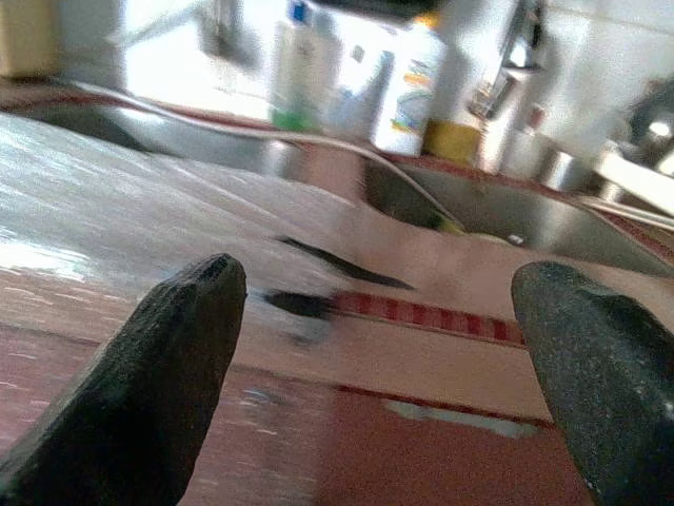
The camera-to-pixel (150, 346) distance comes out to 6.4 cm.
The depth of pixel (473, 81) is 72.8 cm.
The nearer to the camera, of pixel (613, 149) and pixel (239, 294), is pixel (239, 294).
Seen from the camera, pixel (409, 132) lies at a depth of 69.8 cm.
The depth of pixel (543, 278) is 9.2 cm.
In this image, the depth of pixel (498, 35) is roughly 69.6 cm.
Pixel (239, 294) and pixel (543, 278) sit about 6.9 cm from each other.
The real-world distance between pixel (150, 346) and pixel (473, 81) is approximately 77.2 cm.
